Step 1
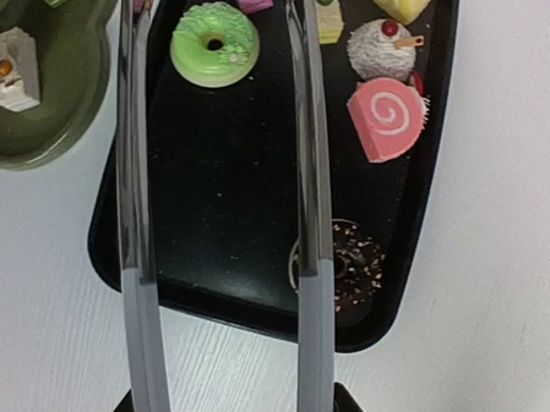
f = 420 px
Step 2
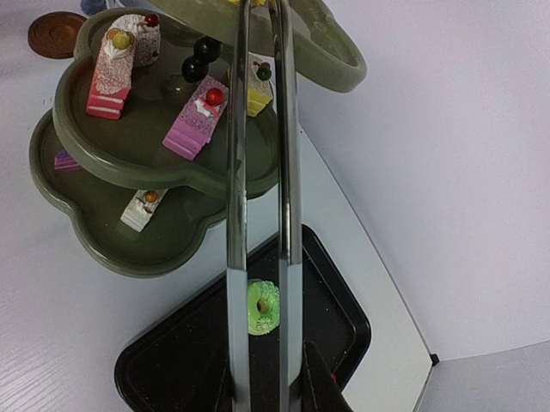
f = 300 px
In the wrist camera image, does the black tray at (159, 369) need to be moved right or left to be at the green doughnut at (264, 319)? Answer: right
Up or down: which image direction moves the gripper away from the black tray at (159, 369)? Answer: up
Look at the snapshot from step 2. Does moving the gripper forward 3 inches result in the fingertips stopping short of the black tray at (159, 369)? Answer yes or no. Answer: Yes
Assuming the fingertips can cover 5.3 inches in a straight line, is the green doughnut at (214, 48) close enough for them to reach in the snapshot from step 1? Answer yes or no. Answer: No
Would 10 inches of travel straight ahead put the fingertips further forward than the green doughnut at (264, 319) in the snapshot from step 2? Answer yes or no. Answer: Yes
